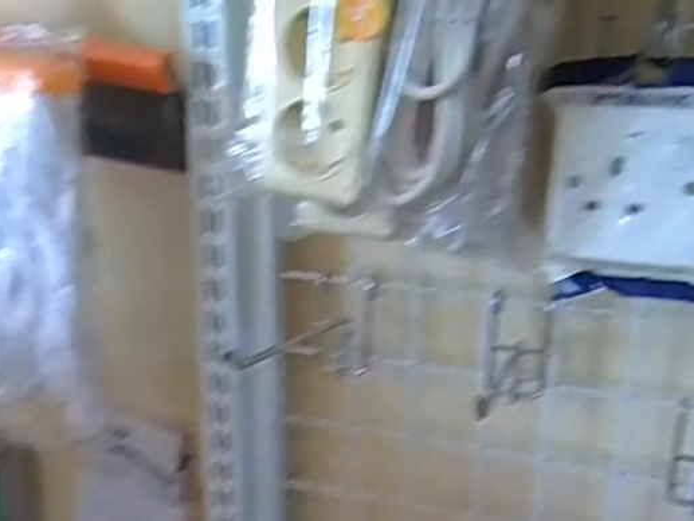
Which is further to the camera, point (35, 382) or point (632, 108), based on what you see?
point (35, 382)

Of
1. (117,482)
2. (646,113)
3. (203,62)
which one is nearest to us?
(646,113)

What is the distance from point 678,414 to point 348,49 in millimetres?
324

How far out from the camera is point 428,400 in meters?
0.543

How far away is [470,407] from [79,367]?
0.272 metres

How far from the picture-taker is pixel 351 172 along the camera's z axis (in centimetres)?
37.0

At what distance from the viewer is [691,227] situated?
15.63 inches

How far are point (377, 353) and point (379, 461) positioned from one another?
0.281 ft

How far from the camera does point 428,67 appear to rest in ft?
1.192

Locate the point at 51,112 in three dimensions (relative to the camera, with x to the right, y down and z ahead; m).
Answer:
(-0.176, -0.088, 0.448)

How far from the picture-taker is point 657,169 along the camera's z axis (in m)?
0.397

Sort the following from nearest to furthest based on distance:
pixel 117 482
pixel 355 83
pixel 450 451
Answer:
pixel 355 83, pixel 450 451, pixel 117 482

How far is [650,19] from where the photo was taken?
1.431ft

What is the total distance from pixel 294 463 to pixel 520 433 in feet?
0.594

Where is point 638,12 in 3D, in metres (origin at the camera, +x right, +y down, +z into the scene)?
(0.169, -0.144, 0.437)

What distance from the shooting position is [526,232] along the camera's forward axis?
0.444 metres

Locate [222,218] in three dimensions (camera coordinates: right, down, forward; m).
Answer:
(-0.086, -0.029, 0.521)

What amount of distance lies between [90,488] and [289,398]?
0.811ft

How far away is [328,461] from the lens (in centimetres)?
59.2

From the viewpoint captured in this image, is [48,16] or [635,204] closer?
[635,204]

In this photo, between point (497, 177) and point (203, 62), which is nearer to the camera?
point (497, 177)

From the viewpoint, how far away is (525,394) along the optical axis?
20.12 inches

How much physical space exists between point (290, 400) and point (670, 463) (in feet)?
0.953
